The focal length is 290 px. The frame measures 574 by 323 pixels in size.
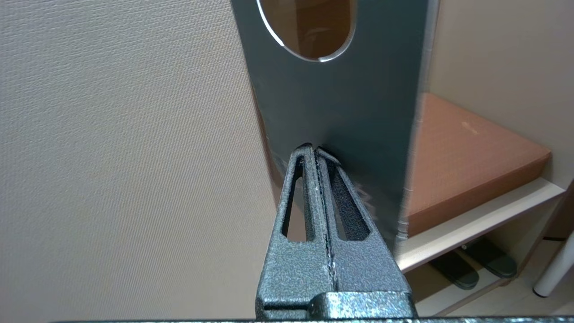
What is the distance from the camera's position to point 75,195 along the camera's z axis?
0.169 meters

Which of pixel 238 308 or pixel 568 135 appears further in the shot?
pixel 568 135

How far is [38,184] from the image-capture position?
158 mm

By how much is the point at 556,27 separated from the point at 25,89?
88.9 centimetres

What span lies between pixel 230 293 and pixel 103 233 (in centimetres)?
13.1

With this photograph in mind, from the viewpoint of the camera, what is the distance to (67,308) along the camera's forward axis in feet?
0.671

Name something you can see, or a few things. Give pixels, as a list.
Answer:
- sign [359,99]

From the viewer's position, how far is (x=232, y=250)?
0.805 feet

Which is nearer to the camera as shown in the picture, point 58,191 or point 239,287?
point 58,191

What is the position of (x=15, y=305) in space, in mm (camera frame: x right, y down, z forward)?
(-173, 90, 187)

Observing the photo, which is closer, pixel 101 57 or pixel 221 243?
pixel 101 57

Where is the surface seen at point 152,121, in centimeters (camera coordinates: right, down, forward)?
(-7.6, -2.5, 16.7)

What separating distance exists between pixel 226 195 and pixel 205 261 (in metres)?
0.065

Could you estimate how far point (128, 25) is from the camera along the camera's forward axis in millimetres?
140

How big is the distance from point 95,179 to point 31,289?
0.089 metres

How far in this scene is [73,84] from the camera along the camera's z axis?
0.468ft

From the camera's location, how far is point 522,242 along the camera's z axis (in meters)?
0.863

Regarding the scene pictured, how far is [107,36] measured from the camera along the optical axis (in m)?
0.139
